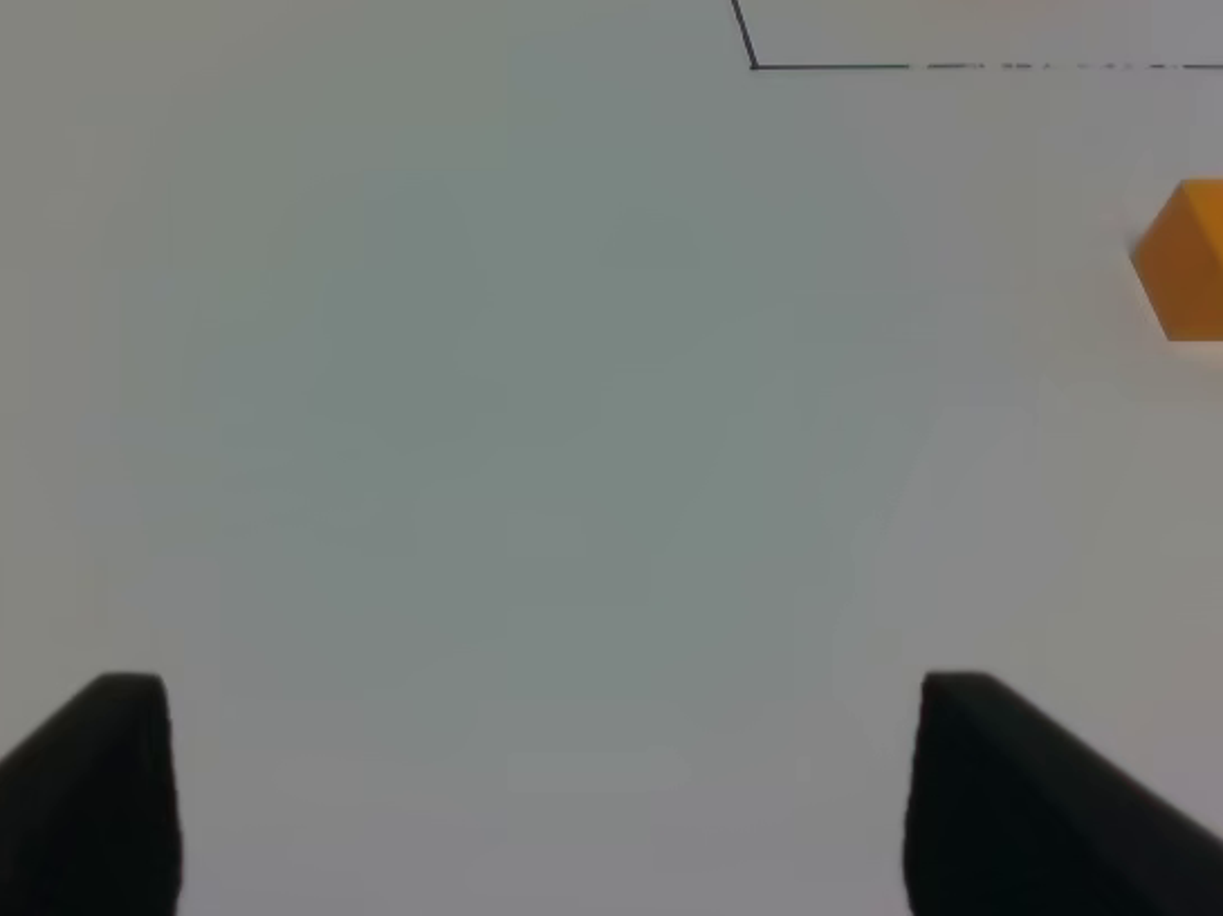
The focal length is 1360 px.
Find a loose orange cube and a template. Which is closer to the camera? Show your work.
Loose orange cube: at (1190, 259), depth ≈ 37.8 cm
Template: at (856, 7), depth ≈ 47.0 cm
Comparison: 37.8 < 47.0
Closer to the camera: loose orange cube
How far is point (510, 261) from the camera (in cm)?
38.6
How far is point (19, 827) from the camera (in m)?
0.092
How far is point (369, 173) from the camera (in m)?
0.403
